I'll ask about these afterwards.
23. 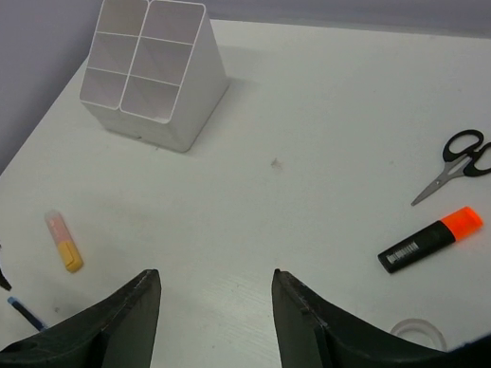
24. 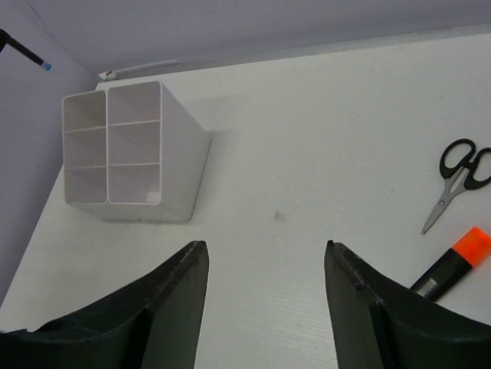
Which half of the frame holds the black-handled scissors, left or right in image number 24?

right

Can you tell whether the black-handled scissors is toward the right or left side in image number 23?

right

